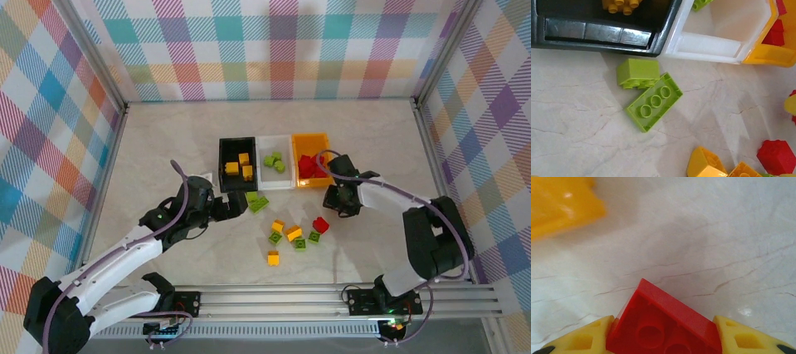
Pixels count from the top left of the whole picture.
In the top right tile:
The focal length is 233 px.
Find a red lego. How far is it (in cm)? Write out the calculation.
Pixel: (776, 157)
Opposite edges: (763, 166), (790, 149)
Span in the image = √((790 - 763)² + (166 - 149)²) = 32 px
Real span ≈ 4.5 cm
Depth = focal length · real span / span in the image = 233 · 4.5 / 32 = 32.8 cm
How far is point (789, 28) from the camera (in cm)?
34.8
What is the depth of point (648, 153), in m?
0.240
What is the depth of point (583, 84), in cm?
21.7
